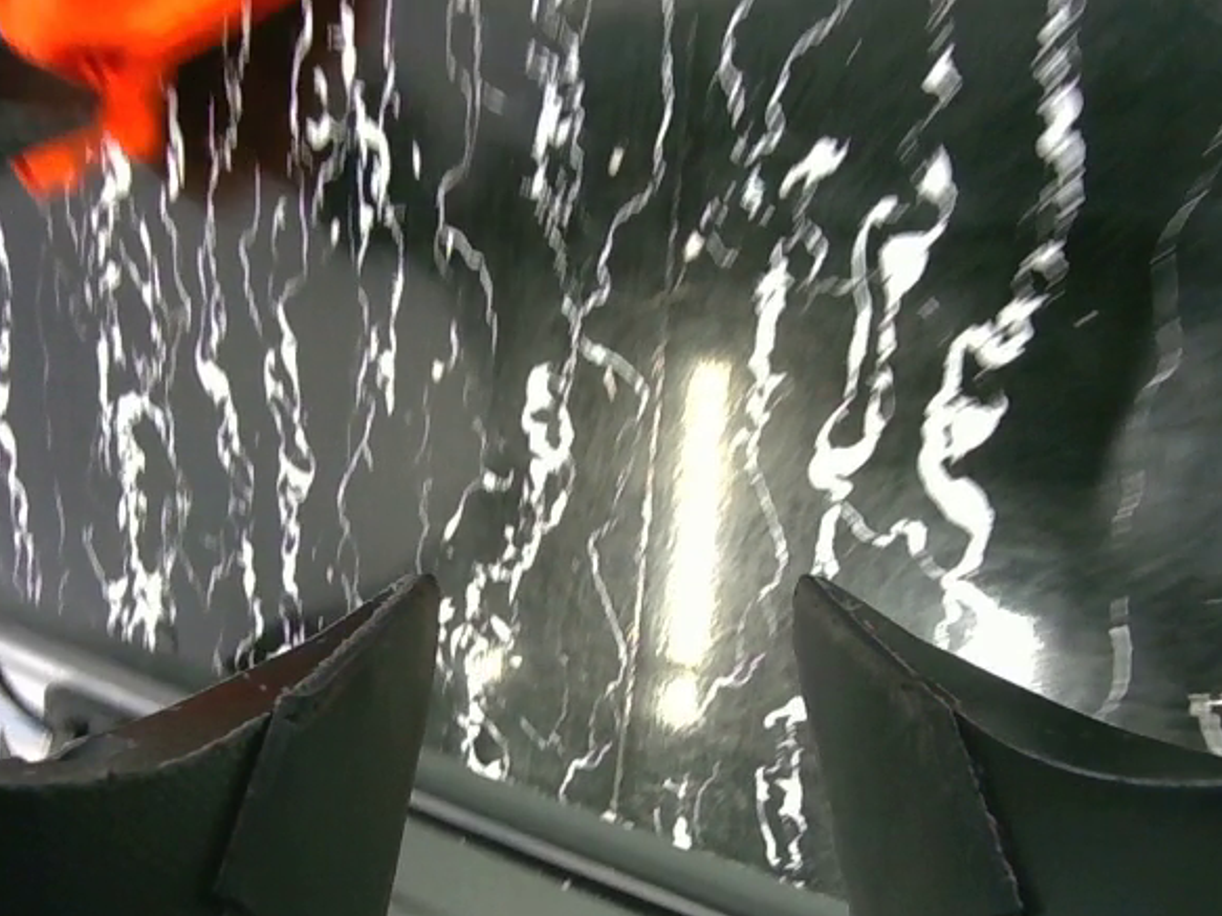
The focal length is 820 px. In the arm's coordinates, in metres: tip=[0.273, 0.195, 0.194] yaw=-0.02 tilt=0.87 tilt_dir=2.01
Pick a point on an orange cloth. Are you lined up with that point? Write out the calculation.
Orange cloth: at (118, 36)
Where the gripper would land if it went straight down: (841, 493)
Offset right in the image ~ -0.324 m
Offset up in the image ~ 0.207 m
Image right, in the arm's axes = (cos(yaw), sin(yaw)) = (cos(-0.02), sin(-0.02)) = (1.000, -0.020)
Image up, in the arm's axes = (-sin(yaw), cos(yaw)) = (0.020, 1.000)
Move = offset right * image right + offset up * image up = -0.324 * (1.000, -0.020) + 0.207 * (0.020, 1.000) = (-0.320, 0.213) m
Target = tip + move = (0.273, 0.195) + (-0.320, 0.213) = (-0.047, 0.408) m
Distance to move = sqrt((-0.320)**2 + 0.213**2) = 0.384 m
Lined up (within 0.02 m)? 0.384 >= 0.02, so no
